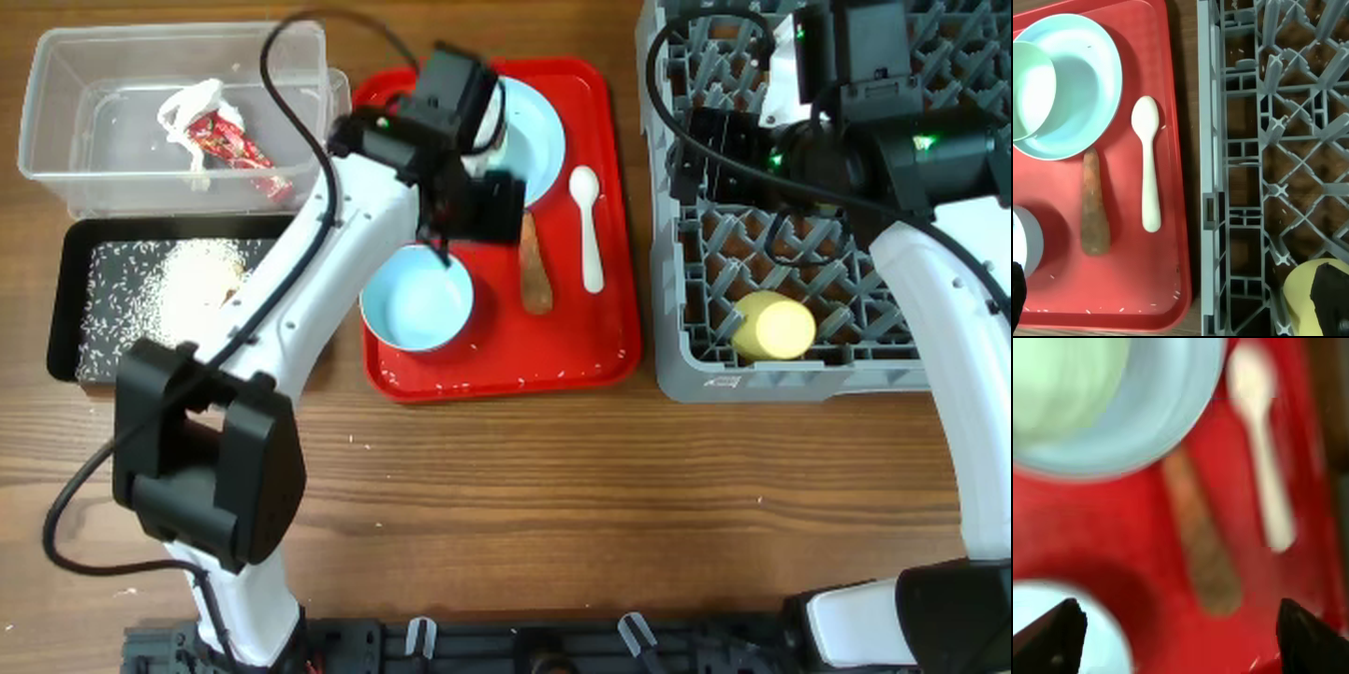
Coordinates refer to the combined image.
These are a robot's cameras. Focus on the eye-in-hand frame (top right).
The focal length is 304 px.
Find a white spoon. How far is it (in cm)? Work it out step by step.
Position in the image: (1148, 163)
Opposite edges: (1144, 96), (1147, 231)
Size in the image = √((1147 - 1144)² + (231 - 96)²) = 135 px
True size ≈ 15.6 cm
Depth = focal length × true size / size in the image = 304 × 15.6 / 135 = 35.1 cm
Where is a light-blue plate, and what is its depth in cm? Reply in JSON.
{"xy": [1088, 84], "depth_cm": 38.2}
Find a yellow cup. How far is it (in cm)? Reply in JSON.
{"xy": [1301, 291], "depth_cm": 25.3}
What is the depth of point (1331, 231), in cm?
30.3
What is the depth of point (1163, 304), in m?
0.340
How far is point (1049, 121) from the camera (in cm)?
35.5
